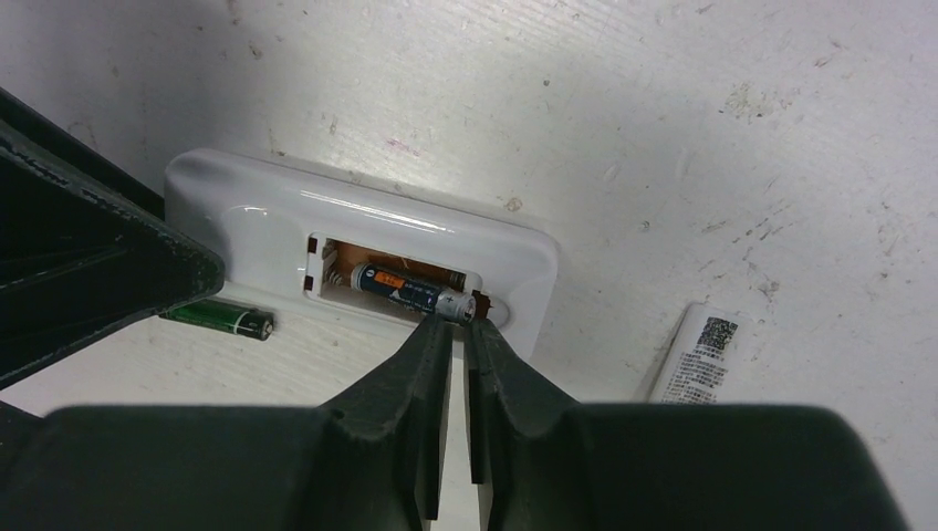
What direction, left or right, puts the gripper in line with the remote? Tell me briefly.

The remote? left.

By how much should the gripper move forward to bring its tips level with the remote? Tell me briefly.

24 mm in the pointing direction.

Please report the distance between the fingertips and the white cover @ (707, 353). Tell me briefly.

I estimate 91 mm.

